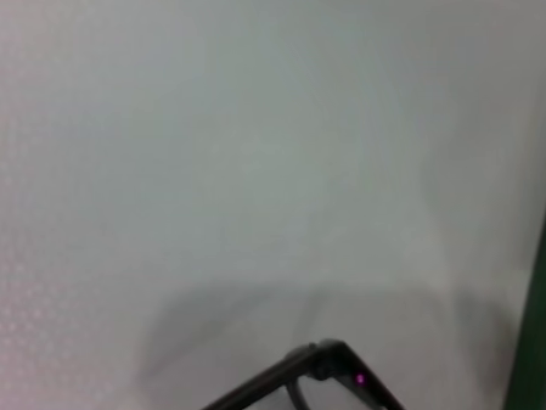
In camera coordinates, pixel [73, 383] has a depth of 15.9 cm.
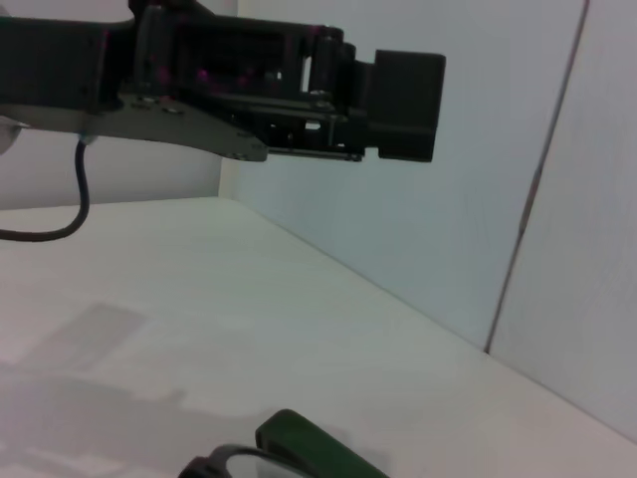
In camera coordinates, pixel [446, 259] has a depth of 47.8 cm.
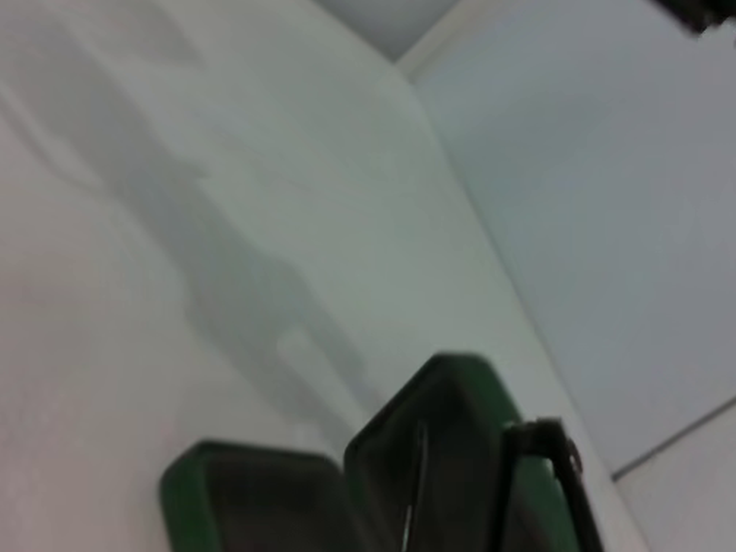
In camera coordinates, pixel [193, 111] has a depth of 37.7 cm.
